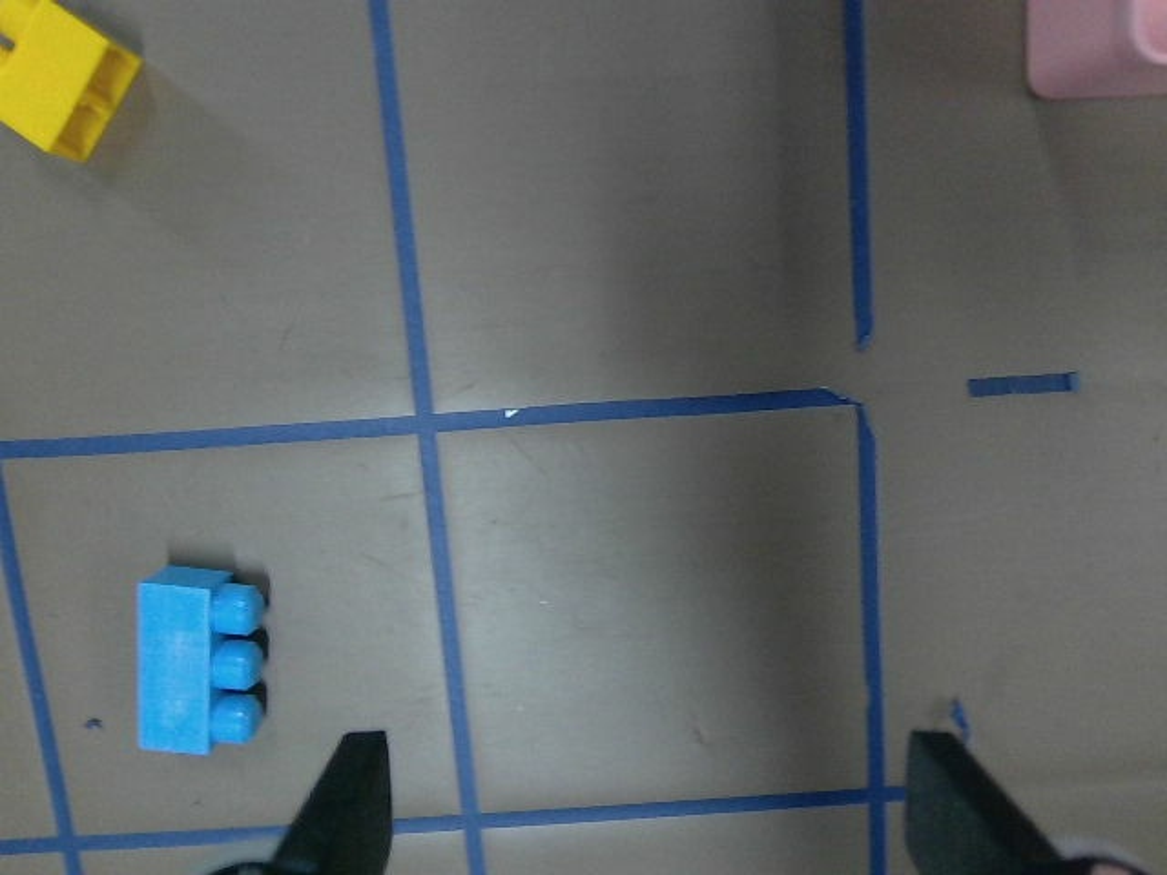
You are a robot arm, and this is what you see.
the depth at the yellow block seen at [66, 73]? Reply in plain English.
Estimated at 40.8 cm.
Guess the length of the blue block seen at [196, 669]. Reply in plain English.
Around 10.1 cm, longest side.
